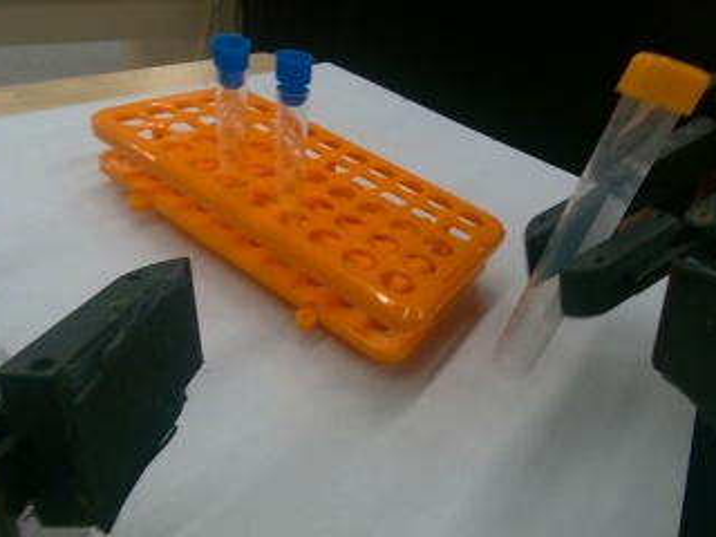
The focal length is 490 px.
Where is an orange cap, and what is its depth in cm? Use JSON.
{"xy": [661, 81], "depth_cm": 12.5}
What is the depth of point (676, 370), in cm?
8.9
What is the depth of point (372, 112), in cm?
52.9
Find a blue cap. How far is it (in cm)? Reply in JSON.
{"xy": [229, 43], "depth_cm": 21.4}
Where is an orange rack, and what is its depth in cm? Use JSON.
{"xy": [383, 251], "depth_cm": 25.1}
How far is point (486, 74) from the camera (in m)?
1.124
